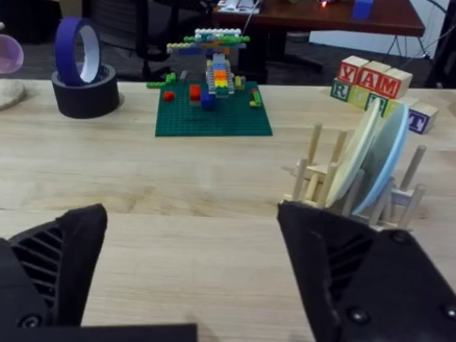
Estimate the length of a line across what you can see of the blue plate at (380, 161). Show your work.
True span ≈ 10.0 cm
Opposite edges: (354, 212), (406, 109)
Span in pixels = √((406 − 354)² + (212 − 109)²) = 115 px
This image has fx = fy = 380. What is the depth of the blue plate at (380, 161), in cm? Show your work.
Distance from the camera = focal length × true span / span in pixels = 380 × 10.0 / 115 = 33.0 cm
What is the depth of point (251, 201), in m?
0.420
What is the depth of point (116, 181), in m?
0.447
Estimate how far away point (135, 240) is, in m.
0.377
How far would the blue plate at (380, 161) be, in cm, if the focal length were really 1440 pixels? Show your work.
Distance from the camera = focal length × true span / span in pixels = 1440 × 10.0 / 115 = 125.2 cm
